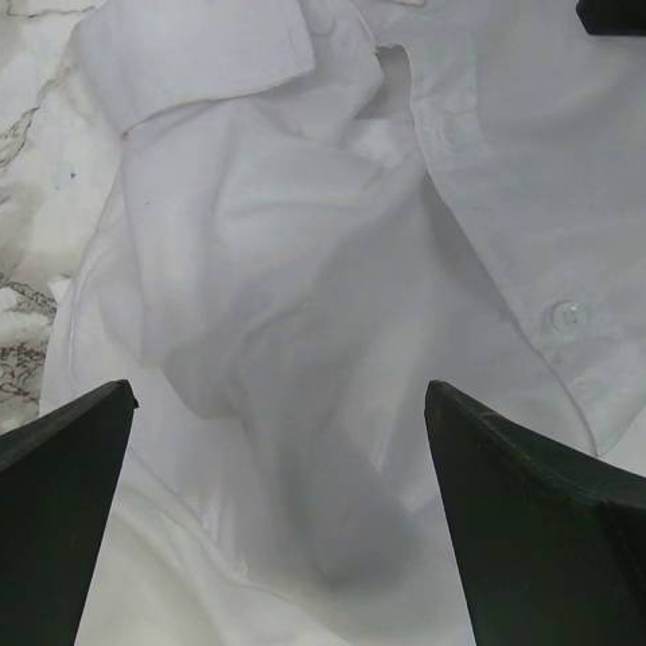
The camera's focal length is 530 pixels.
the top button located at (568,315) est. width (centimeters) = 1.2
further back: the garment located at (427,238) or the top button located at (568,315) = garment
